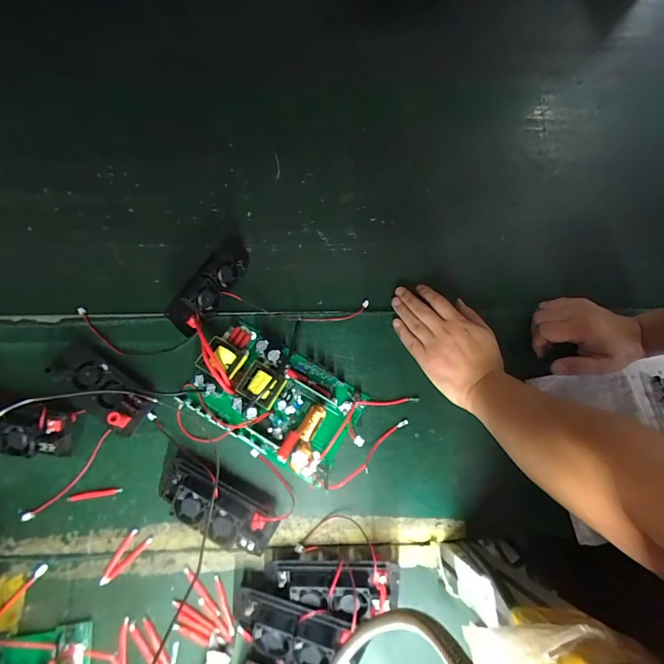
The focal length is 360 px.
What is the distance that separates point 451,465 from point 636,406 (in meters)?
0.269

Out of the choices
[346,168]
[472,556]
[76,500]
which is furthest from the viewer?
[346,168]

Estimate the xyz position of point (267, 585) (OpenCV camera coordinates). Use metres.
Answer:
(-0.073, 0.289, 0.415)

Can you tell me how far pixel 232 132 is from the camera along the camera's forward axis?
56.4cm

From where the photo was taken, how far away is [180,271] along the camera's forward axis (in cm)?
52.7

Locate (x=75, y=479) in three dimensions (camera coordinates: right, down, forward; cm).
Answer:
(-31.9, 18.4, 45.3)

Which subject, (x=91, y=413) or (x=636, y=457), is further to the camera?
(x=91, y=413)

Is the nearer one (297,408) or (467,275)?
(297,408)

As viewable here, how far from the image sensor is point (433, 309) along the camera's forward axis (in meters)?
0.487

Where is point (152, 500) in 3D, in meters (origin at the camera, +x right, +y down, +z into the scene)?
(-0.219, 0.204, 0.442)

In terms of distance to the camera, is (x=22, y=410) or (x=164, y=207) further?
(x=164, y=207)

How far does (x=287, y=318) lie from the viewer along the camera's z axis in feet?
1.701

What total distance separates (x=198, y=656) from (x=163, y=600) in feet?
0.224

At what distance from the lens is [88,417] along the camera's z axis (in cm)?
46.8

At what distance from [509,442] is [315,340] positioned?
0.270 meters

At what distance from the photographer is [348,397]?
478mm

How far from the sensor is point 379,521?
0.439 meters

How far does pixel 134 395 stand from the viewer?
0.451 metres

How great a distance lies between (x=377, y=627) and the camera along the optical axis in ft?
0.949

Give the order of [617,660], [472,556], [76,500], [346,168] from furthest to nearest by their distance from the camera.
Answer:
[346,168] → [76,500] → [472,556] → [617,660]

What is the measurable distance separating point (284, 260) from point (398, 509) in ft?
1.233

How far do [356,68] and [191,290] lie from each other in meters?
0.799

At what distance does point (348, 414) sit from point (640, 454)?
29.8cm
